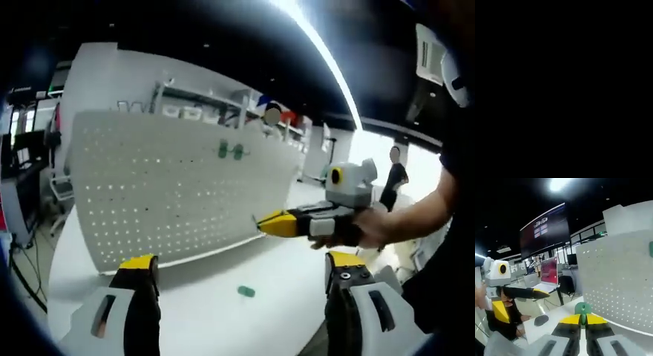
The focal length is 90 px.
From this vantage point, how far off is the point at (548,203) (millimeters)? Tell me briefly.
Roughly 2136 mm.
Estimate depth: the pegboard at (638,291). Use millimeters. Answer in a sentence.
I'd estimate 188 mm.
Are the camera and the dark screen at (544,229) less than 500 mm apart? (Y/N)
N
